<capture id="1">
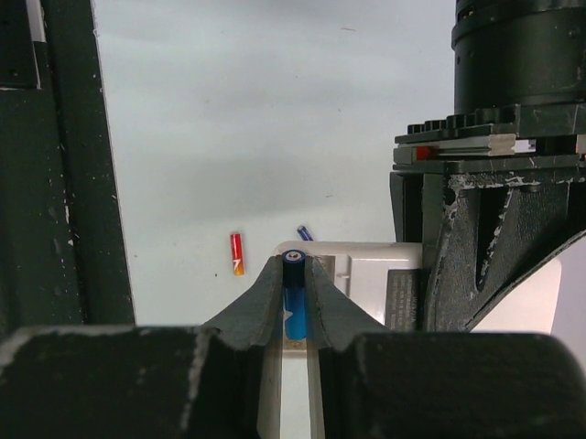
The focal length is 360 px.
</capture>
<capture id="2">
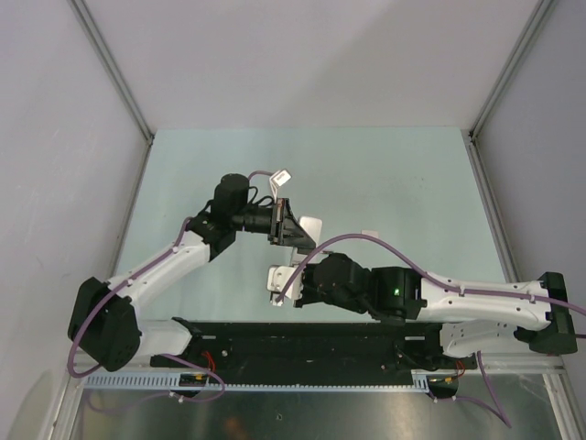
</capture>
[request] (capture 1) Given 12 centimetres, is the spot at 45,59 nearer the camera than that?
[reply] No
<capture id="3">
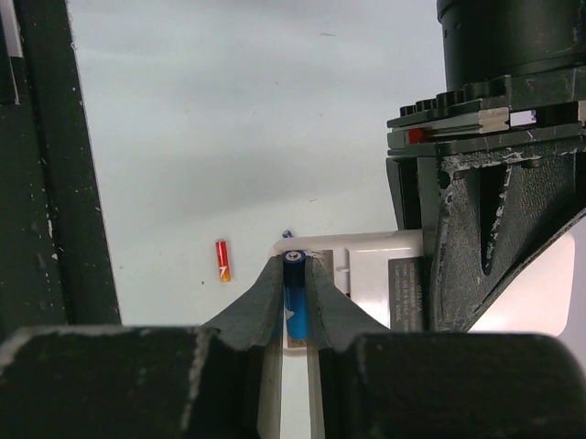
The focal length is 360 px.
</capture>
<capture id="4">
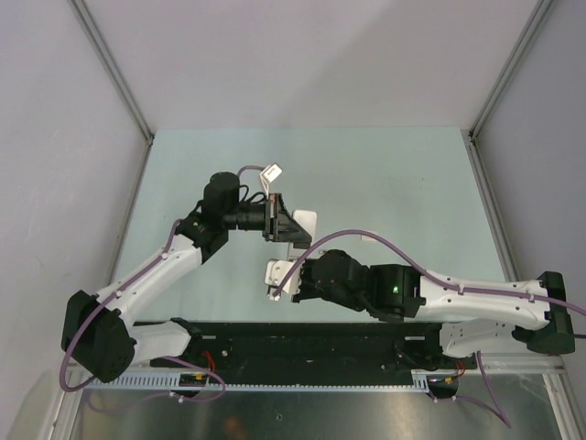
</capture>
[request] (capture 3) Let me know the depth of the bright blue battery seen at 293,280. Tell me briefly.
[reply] 11.2 centimetres.
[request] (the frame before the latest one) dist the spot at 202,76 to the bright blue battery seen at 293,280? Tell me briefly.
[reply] Looks like 34.6 centimetres.
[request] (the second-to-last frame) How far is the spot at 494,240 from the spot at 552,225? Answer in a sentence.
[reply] The distance is about 2.2 centimetres.
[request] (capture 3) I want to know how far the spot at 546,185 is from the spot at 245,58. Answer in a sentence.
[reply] The distance is about 37.2 centimetres.
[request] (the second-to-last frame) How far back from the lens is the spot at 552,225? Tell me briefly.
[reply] Roughly 13.5 centimetres from the viewpoint.
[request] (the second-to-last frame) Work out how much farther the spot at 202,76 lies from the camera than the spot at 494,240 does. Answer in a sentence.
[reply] The spot at 202,76 is 25.2 centimetres farther back.
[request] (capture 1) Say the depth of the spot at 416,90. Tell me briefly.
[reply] Roughly 54.1 centimetres.
